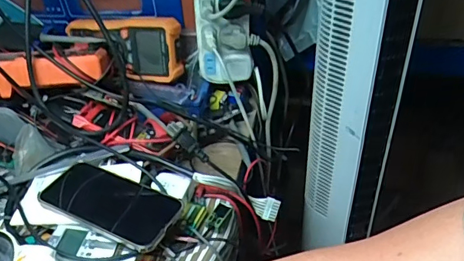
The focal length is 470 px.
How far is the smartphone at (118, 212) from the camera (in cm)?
53.7
